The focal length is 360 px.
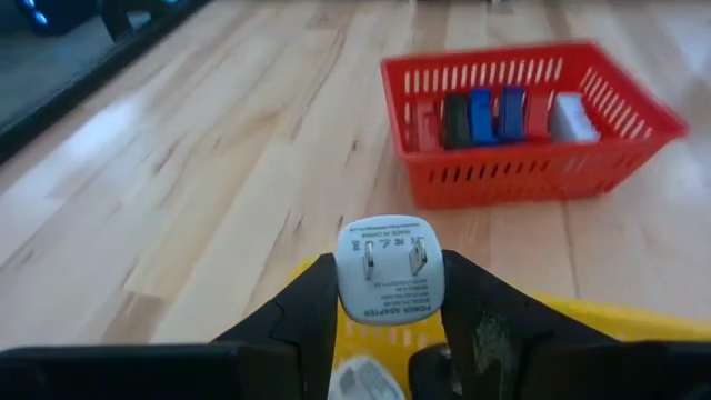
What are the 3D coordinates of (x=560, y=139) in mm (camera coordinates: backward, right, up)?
(-235, 133, 42)

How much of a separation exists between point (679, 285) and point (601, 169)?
0.072 m

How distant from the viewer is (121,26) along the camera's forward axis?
19.04 inches

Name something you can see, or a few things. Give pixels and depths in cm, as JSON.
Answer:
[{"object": "red slotted plastic basket", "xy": [522, 177], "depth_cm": 20.7}, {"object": "small square plastic power adapter", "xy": [390, 270], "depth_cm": 9.8}]

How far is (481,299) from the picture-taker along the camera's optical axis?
0.075 metres

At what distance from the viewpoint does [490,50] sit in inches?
10.08

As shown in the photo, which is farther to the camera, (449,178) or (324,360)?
(449,178)

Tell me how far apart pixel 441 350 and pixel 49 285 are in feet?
0.781

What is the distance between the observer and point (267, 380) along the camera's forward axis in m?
0.045

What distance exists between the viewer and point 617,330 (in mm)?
125

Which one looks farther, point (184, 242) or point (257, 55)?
point (257, 55)

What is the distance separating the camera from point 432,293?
96 millimetres

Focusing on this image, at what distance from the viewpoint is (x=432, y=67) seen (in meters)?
0.261

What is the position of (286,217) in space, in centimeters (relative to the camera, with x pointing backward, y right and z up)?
(-24.3, -4.8, -0.9)

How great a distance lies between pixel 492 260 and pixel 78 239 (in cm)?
27.1

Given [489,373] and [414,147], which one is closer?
[489,373]

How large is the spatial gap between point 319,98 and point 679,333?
0.298 m

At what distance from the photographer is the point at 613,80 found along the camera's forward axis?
0.751ft
